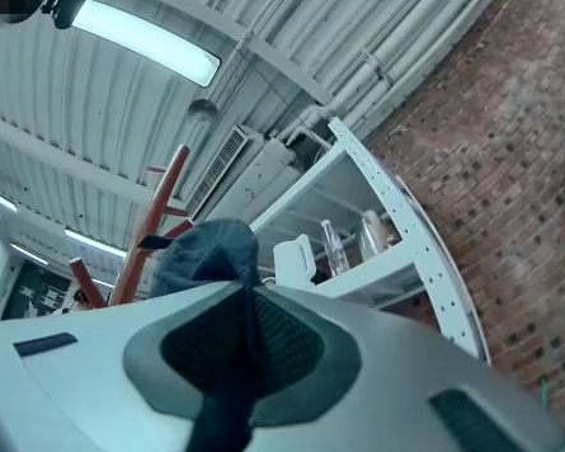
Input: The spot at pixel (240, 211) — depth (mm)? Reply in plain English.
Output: The depth of the spot at pixel (240, 211) is 1967 millimeters.
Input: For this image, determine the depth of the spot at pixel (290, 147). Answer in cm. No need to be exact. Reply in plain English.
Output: The camera is separated from the spot at pixel (290, 147) by 144 centimeters.
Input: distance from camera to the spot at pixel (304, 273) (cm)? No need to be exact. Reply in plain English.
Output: The distance between the lens and the spot at pixel (304, 273) is 73 centimeters.
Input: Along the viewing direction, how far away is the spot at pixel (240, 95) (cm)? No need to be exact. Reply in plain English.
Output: The depth of the spot at pixel (240, 95) is 130 centimeters.
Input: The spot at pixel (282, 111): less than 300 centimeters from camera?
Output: yes
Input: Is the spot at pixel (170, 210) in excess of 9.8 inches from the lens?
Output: yes
